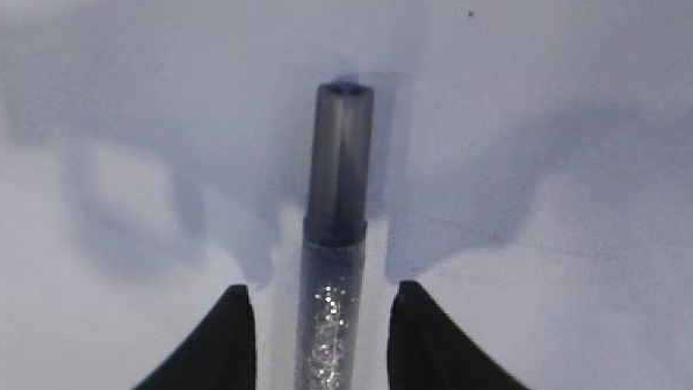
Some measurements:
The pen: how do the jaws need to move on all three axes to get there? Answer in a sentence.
Along the gripper's own axes, the pen is offset from the fingertips by 4 mm right, 9 mm down and 5 mm forward.

